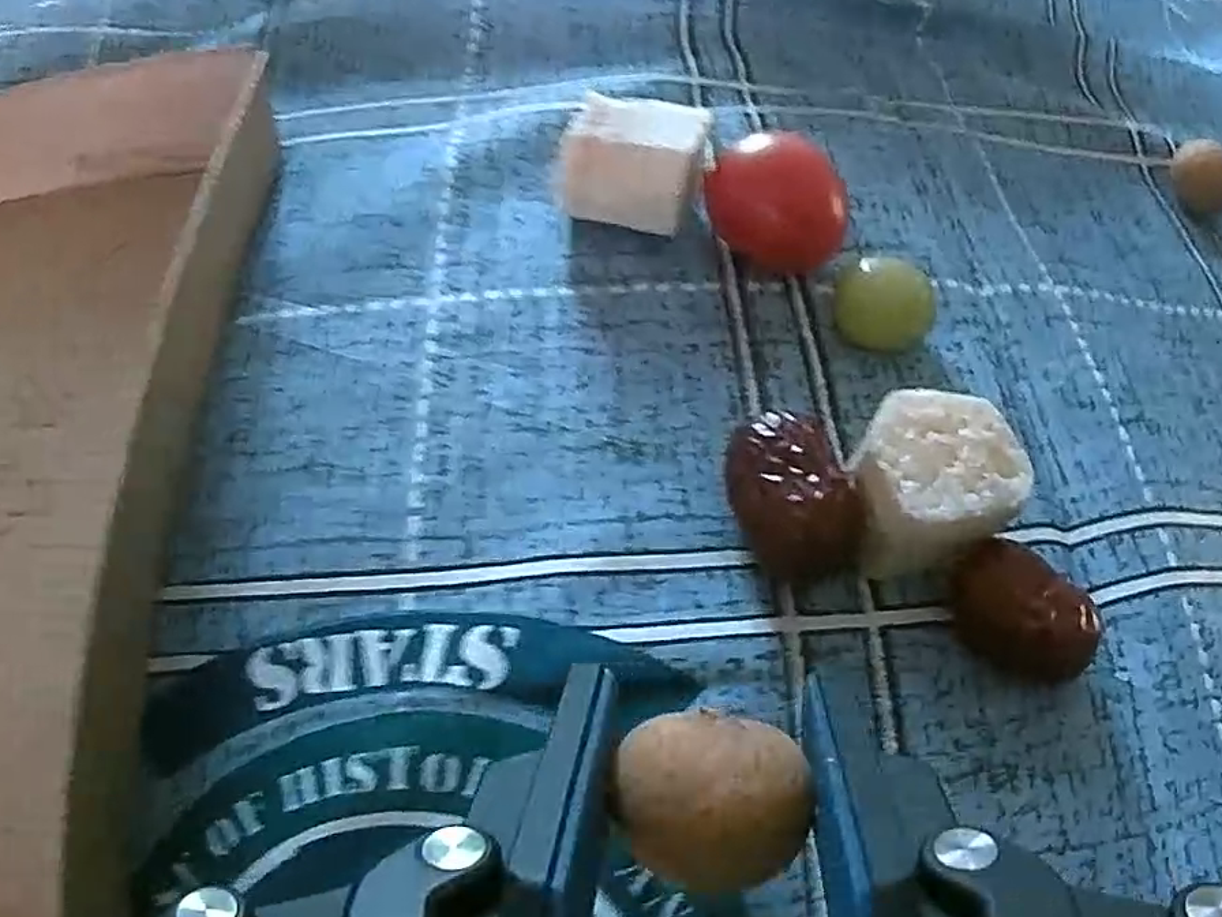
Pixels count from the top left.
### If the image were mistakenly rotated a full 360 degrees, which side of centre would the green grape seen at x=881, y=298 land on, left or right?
right

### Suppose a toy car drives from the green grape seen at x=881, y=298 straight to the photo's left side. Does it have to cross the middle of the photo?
yes

